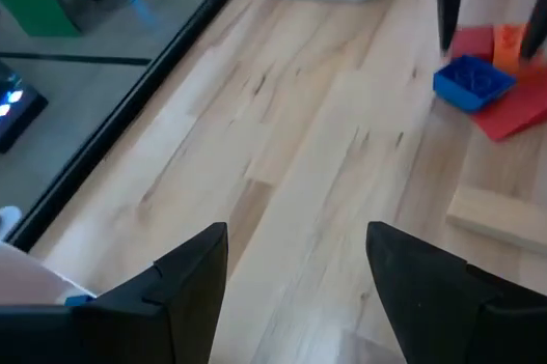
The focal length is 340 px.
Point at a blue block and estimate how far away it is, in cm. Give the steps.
Location: (471, 83)
Opposite edges: (443, 67), (495, 98)
Size in the image = sqrt((495 - 443)^2 + (98 - 67)^2) = 61 px
True size ≈ 4.7 cm
Distance = focal length * true size / size in the image = 340 * 4.7 / 61 = 26.2 cm
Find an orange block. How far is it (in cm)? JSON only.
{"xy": [508, 32], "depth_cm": 26.8}
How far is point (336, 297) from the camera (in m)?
0.225
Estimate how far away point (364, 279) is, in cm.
22.5
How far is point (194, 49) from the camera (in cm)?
45.9
